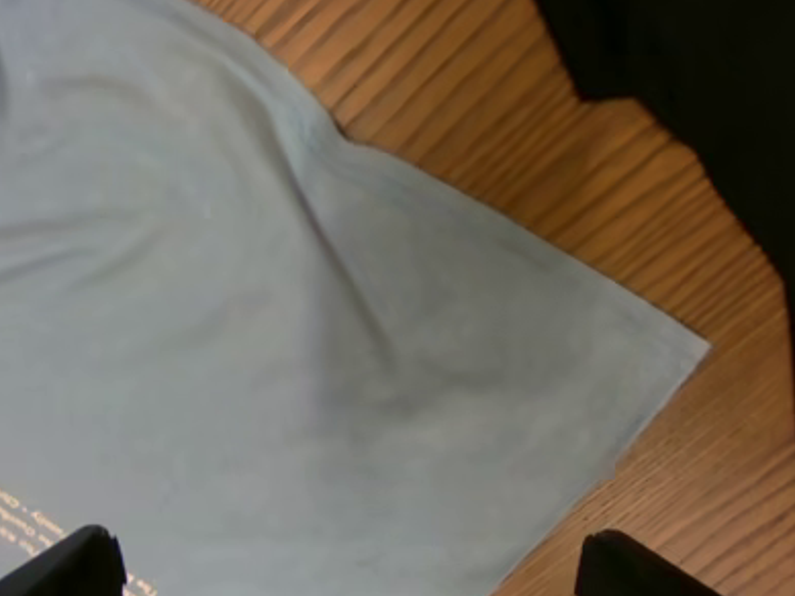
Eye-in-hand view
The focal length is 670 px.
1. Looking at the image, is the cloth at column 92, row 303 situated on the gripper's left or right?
left
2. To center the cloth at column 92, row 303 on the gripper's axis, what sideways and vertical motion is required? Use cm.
left by 11, then down by 4
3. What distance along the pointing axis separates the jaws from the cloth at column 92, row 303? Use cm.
20
